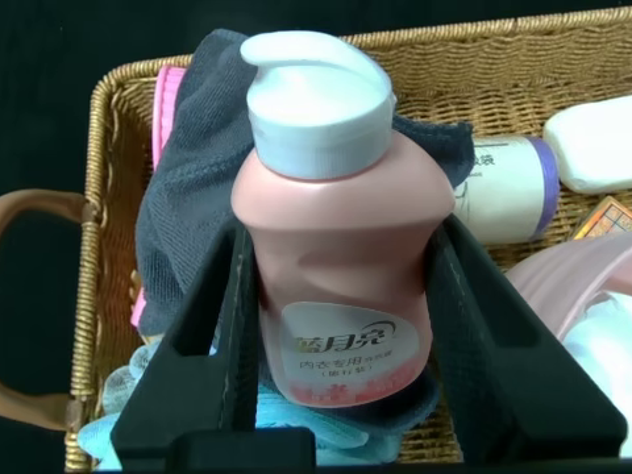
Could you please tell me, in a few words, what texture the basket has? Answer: A woven wicker texture
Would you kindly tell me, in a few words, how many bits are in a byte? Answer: Eight bits
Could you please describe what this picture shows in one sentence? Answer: A black gripper holds a pink bottle with a white cap above a wicker basket containing cloths, a white container with a purple rim and other items.
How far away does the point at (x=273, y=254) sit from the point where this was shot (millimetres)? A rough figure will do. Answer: about 100 mm
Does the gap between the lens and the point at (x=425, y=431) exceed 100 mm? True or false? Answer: true
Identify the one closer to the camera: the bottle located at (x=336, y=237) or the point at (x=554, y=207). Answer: the bottle located at (x=336, y=237)
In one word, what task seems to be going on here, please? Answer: Grasping
